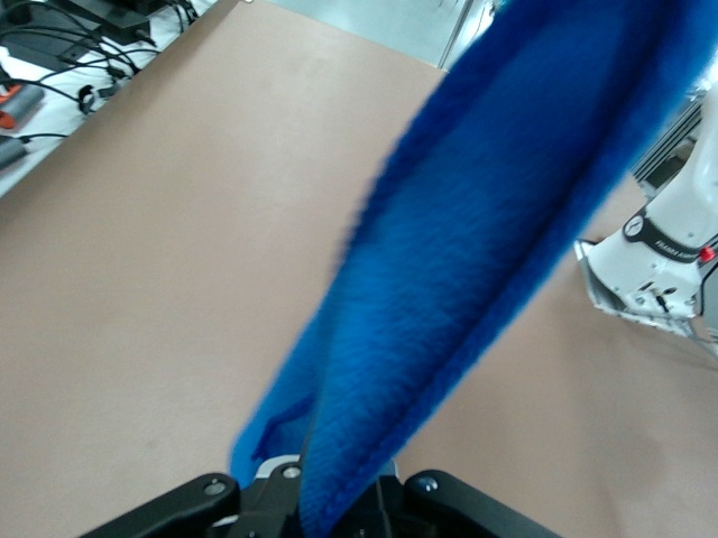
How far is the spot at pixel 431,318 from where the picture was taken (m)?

0.117

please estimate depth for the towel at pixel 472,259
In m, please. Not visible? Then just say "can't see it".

0.116

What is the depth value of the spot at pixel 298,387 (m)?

0.197

